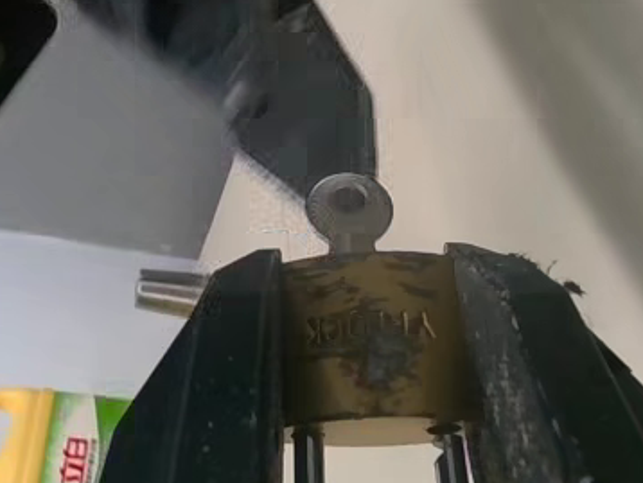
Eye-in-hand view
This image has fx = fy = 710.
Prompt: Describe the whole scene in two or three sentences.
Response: A worn brass padlock is held between two dark gripper jaws, with a key sticking out of its top side. A blurry dark angular part reaches down to the key from above. On the left are a shiny metal cylinder and part of a yellow and green item, against a pale background.

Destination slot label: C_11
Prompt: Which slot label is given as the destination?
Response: C_11

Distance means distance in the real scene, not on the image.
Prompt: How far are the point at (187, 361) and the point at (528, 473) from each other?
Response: about 34 millimetres

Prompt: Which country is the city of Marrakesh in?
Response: Marrakesh is in Morocco.

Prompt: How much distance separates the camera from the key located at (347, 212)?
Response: about 106 millimetres

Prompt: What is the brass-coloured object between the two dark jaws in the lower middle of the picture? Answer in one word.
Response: Padlock

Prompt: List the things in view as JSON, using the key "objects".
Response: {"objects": ["brass padlock", "key", "dark gripper jaws", "blurry dark angular part", "shiny metal cylinder", "yellow and green item with red writing"]}

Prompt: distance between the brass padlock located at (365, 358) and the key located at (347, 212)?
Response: about 29 millimetres

